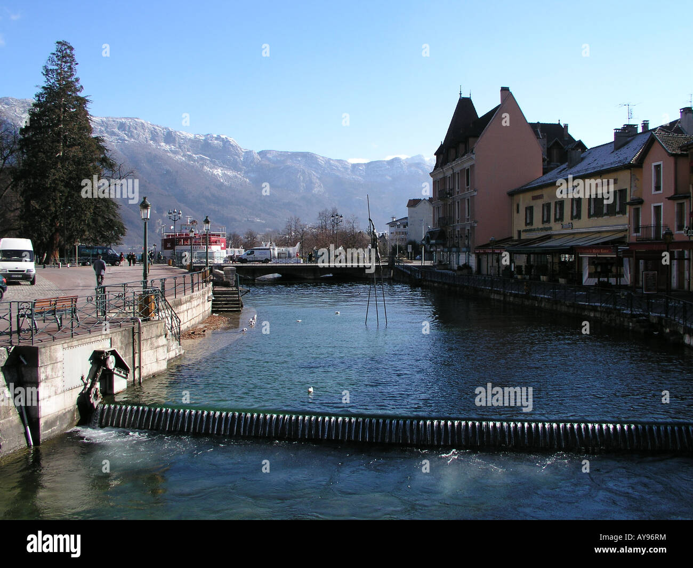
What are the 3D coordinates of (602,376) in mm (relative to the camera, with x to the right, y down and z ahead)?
(8324, 2997, 19469)

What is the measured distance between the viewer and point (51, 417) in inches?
564

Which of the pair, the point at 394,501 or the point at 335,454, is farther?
the point at 335,454

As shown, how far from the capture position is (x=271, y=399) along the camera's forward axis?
1689 cm

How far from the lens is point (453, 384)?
1886 centimetres

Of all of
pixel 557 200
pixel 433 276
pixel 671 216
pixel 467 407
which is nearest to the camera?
pixel 467 407

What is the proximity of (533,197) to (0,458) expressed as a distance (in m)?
52.5

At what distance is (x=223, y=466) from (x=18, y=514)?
3.87 m

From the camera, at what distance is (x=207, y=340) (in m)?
28.0

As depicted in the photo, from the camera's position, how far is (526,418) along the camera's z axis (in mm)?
14742

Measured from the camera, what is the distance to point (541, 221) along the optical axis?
55312 mm

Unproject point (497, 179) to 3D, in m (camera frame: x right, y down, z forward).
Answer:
(16.49, -11.40, 65.38)

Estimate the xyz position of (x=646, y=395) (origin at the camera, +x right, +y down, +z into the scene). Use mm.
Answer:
(8532, 3164, 17016)

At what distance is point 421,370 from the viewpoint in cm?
2100

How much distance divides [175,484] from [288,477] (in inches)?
88.5

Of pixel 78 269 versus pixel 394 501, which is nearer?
pixel 394 501

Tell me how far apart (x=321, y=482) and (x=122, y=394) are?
8.12 m

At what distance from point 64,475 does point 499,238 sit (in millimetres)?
58803

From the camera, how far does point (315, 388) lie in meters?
18.3

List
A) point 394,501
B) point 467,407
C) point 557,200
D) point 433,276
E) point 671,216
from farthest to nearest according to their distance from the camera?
point 433,276, point 557,200, point 671,216, point 467,407, point 394,501

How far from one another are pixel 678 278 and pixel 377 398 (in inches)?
1024

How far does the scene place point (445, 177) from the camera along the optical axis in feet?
258

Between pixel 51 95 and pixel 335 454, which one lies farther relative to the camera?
pixel 51 95
